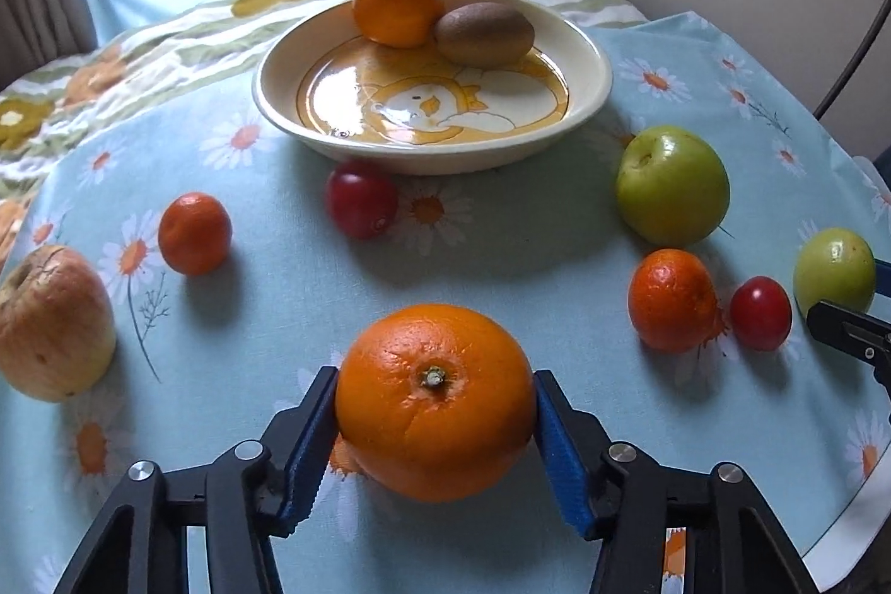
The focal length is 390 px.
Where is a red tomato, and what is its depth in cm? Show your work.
Position in the image: (361, 197)
Opposite edges: (335, 223), (385, 173)
Span in pixels = √((385 − 335)² + (223 − 173)²) = 71 px
Actual span ≈ 2.8 cm
Distance = focal length × actual span / span in pixels = 390 × 2.8 / 71 = 15.4 cm
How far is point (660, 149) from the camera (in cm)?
13.2
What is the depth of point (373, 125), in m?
0.190
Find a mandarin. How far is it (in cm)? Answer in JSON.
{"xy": [434, 396], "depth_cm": 8.9}
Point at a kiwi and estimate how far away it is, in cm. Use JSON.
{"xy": [480, 34], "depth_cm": 19.2}
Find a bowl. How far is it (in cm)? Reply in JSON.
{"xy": [340, 92], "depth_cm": 20.7}
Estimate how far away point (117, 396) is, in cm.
12.6
